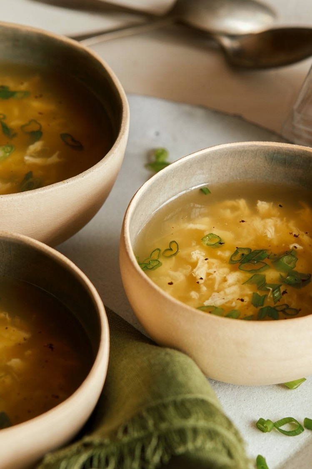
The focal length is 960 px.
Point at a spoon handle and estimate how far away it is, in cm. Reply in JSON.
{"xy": [122, 31], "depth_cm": 68.9}
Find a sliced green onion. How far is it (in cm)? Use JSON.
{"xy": [253, 266], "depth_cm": 47.9}
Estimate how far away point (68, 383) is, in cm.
43.7
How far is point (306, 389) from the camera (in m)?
0.482
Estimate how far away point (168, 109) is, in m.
0.624
